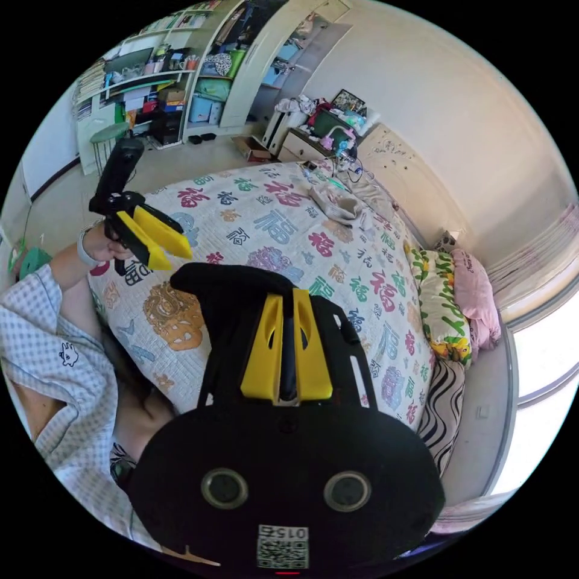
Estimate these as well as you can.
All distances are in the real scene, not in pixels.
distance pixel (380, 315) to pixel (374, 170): 1657 mm
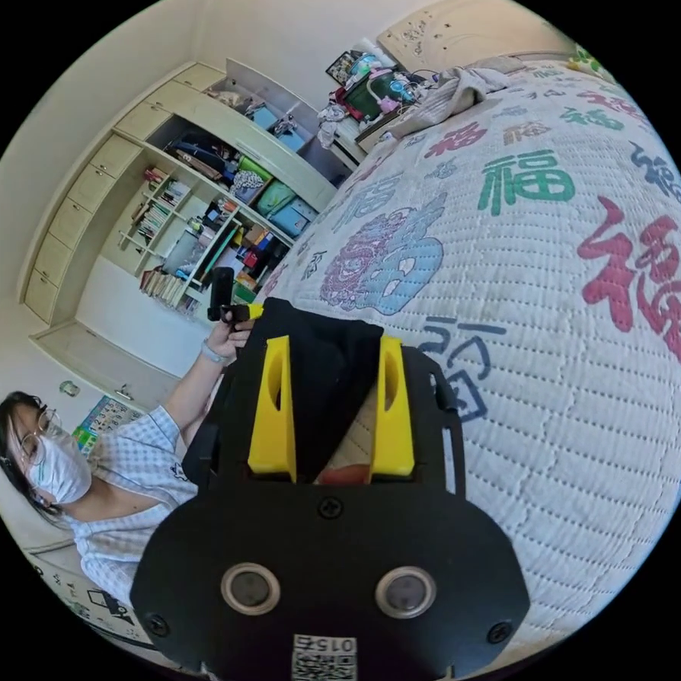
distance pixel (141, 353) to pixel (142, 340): 168 mm
